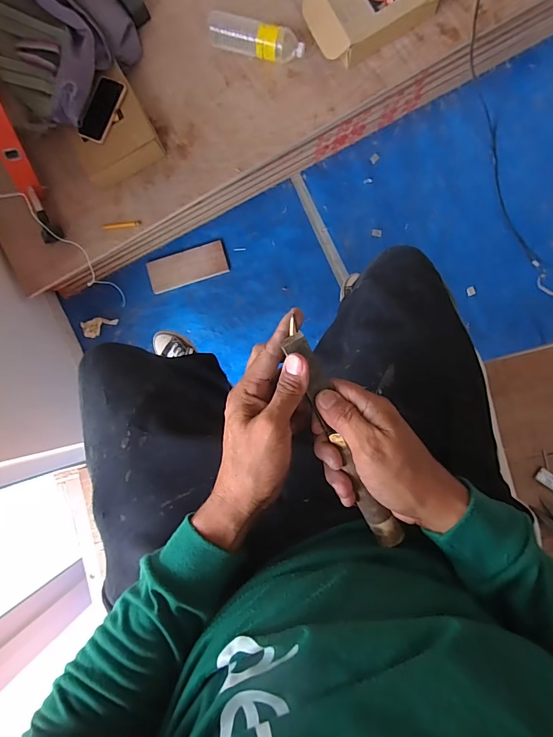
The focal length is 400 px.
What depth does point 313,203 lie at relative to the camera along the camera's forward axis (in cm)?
126.5

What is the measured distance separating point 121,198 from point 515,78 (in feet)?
4.053

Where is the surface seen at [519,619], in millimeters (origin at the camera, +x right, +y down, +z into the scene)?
(177, 183, 291)

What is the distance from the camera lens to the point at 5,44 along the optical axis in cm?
90.2

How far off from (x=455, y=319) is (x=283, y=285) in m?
0.844

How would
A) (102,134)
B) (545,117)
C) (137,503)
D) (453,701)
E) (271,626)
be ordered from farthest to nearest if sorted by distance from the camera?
1. (545,117)
2. (102,134)
3. (137,503)
4. (271,626)
5. (453,701)

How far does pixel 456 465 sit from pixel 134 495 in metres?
0.346

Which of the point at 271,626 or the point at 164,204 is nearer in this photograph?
the point at 271,626

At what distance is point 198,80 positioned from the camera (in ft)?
3.469

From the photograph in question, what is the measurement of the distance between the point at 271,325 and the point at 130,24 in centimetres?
86.3

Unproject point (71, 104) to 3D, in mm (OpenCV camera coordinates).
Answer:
(-489, -627, 948)

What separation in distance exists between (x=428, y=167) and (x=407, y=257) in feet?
2.875

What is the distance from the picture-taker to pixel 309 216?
4.130 ft

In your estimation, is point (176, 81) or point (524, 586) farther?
point (176, 81)

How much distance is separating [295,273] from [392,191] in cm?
38.9

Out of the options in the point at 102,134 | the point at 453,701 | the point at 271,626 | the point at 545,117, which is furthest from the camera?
the point at 545,117

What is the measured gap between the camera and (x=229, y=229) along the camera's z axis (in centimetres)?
127.6

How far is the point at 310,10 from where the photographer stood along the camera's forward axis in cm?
98.4

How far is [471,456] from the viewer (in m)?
0.401

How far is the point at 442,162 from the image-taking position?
3.947 feet

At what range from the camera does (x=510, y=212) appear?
3.955 feet

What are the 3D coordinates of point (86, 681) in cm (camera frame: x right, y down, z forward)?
(-14.5, 23.9, 30.5)
